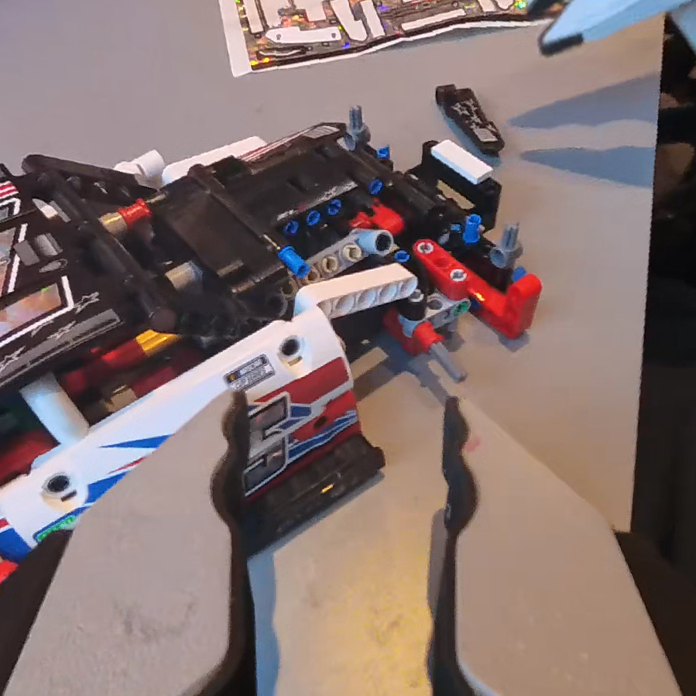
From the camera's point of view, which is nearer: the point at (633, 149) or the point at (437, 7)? The point at (633, 149)
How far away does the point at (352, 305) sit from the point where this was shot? Around 7 inches
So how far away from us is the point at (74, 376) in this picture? Around 6 inches
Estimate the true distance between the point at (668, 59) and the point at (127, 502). Around 44 inches
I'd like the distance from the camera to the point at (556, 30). Around 10 inches
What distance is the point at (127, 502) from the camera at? Around 4 inches
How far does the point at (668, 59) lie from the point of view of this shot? Around 39 inches
